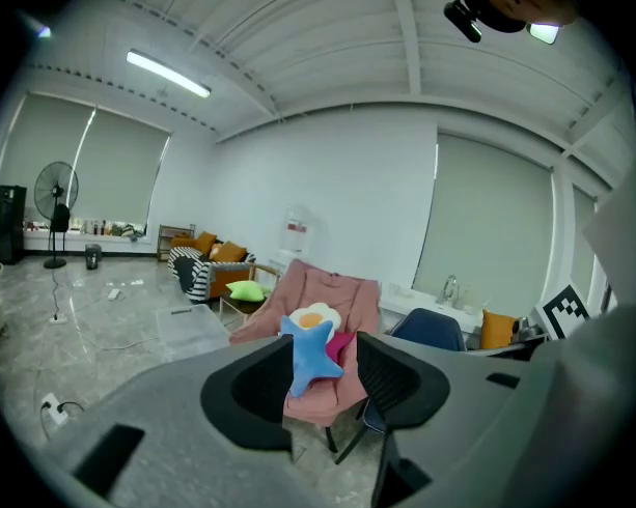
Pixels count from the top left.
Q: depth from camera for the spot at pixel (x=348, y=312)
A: approx. 0.96 m
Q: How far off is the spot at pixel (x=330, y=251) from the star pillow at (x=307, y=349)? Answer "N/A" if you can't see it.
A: approx. 1.07 m
